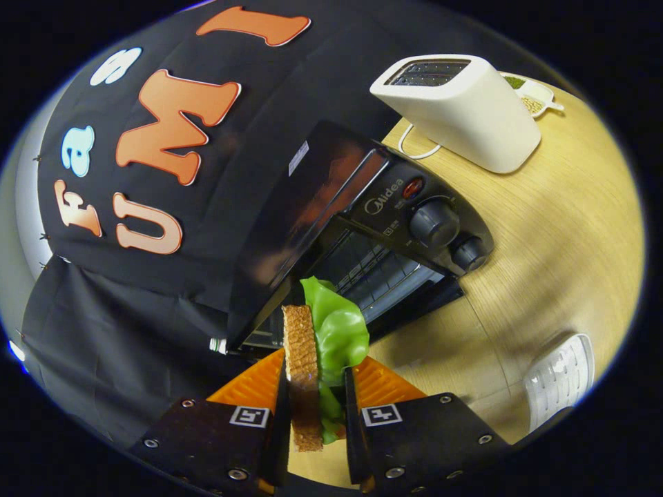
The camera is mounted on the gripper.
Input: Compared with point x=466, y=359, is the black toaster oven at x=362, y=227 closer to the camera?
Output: yes
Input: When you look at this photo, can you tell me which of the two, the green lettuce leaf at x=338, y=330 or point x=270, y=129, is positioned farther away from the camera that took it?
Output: Point x=270, y=129 is deeper.
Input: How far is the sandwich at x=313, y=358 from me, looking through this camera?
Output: The depth is 10.3 cm.
